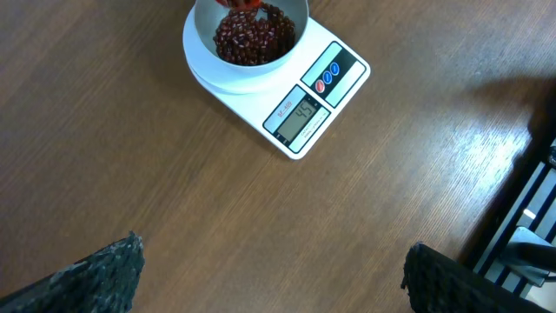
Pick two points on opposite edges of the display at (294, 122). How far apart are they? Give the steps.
Physical size ≈ 5.2 cm
Opposite edges: (283, 137), (310, 103)
Size in pixels = √((310 − 283)² + (137 − 103)²) = 43 px
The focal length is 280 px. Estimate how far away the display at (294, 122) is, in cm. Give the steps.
Depth = focal length × physical size ÷ size in pixels = 280 × 5.2 ÷ 43 = 33.9 cm
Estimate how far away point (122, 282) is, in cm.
8.4
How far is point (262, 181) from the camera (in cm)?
35.0
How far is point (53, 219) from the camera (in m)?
0.352
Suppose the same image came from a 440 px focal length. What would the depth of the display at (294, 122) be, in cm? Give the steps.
Depth = focal length × physical size ÷ size in pixels = 440 × 5.2 ÷ 43 = 53.2 cm
